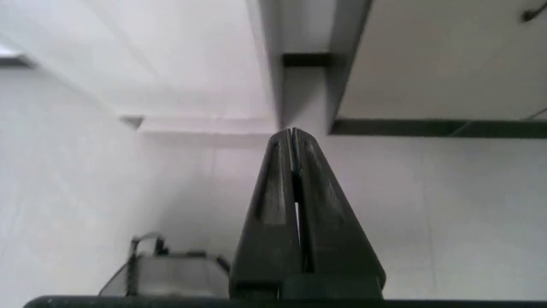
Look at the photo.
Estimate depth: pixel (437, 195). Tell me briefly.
I'd estimate 1041 millimetres.

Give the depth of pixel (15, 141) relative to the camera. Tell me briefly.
Close to 1285 millimetres.

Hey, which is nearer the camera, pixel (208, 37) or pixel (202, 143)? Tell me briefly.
Pixel (208, 37) sits closer.

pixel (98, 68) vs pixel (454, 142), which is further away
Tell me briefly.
pixel (454, 142)

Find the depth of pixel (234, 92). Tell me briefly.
Close to 728 millimetres.

